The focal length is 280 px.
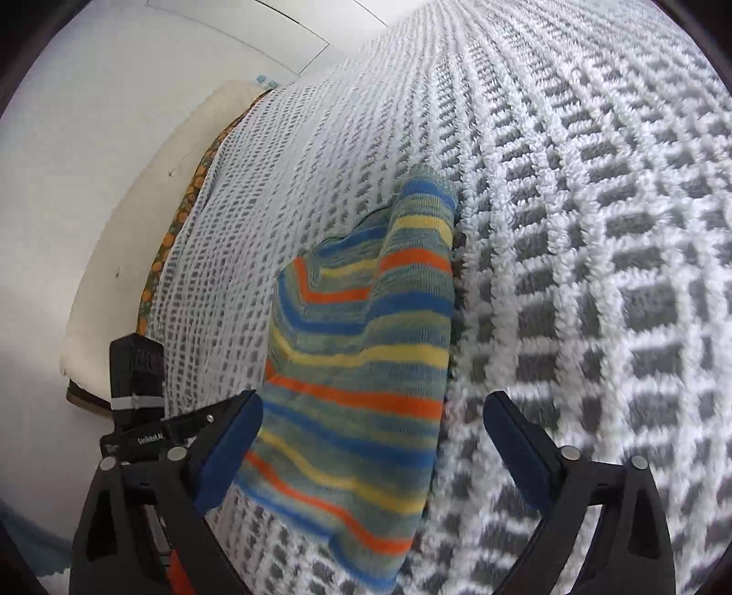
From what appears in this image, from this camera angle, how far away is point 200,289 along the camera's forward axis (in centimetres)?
62.9

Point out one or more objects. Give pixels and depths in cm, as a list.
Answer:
- cream headboard (137,229): 71.5 cm

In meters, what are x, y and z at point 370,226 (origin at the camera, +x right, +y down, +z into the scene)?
(0.000, -0.084, 0.261)

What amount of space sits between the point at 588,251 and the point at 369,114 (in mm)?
429

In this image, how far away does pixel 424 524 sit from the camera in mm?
151

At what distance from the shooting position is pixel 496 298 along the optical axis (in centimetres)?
17.8

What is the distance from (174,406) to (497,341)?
754mm

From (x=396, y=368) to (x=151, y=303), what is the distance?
879 millimetres

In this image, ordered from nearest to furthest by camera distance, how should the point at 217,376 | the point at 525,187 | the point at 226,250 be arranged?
the point at 525,187 → the point at 217,376 → the point at 226,250

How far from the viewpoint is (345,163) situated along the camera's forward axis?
0.387 metres

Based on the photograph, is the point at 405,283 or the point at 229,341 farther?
the point at 229,341

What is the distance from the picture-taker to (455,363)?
0.183 metres

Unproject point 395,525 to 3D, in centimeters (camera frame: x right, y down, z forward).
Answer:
(1.4, 12.2, 13.0)

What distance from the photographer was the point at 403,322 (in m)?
0.188

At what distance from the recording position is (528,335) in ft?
0.506

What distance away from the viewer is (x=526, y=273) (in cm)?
16.6

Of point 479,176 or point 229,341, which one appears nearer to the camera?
point 479,176

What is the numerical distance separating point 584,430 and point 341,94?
33.32 inches
